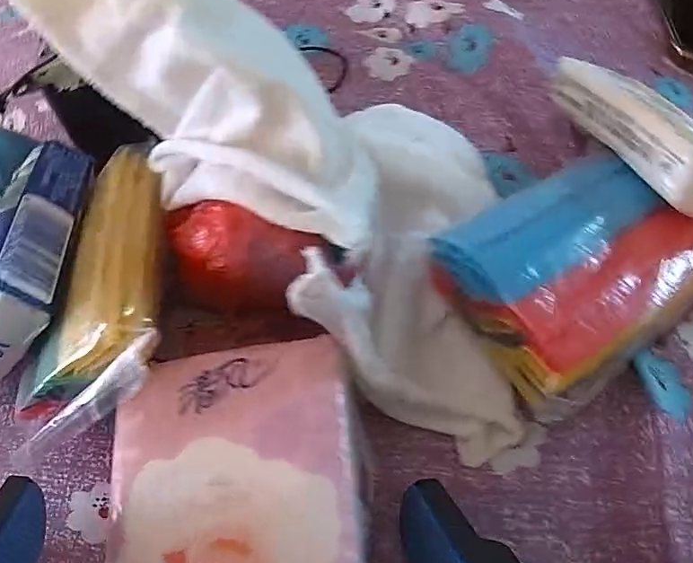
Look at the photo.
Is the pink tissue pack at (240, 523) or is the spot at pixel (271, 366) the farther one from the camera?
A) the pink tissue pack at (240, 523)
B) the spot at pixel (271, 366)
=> B) the spot at pixel (271, 366)
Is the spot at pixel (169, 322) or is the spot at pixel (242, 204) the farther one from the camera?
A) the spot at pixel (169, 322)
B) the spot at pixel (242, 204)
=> A) the spot at pixel (169, 322)
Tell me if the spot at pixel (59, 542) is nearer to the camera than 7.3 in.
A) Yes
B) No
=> A) Yes
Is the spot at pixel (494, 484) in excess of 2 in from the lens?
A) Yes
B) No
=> A) Yes
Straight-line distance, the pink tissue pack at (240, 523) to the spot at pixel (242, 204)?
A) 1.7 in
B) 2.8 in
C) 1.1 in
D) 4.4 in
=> B) 2.8 in
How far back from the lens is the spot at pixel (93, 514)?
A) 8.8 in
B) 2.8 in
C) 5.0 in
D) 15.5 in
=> C) 5.0 in
